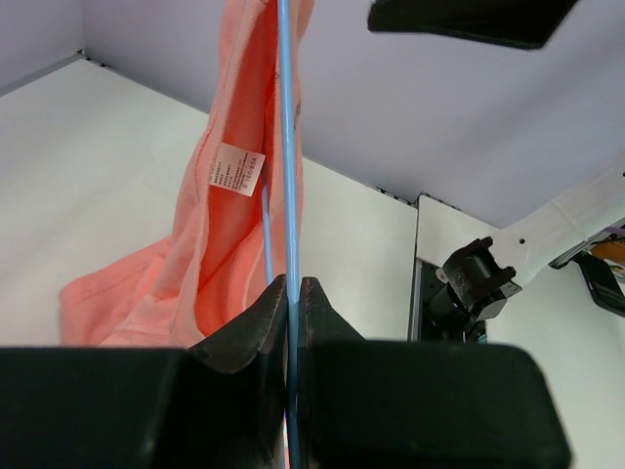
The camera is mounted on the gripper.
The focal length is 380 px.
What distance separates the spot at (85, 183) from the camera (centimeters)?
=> about 52.6 cm
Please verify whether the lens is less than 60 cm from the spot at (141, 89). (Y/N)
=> N
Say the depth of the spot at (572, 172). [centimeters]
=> about 67.6 cm
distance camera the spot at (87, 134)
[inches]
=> about 23.1 in
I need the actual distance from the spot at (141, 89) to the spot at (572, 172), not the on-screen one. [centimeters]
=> about 80.3 cm
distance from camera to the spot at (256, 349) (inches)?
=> about 3.0 in
